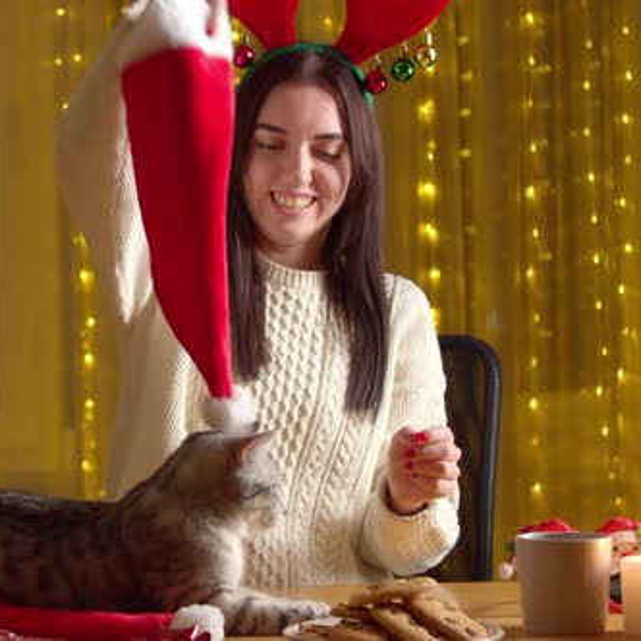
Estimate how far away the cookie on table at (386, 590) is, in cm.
206.3
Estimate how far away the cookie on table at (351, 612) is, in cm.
207.0
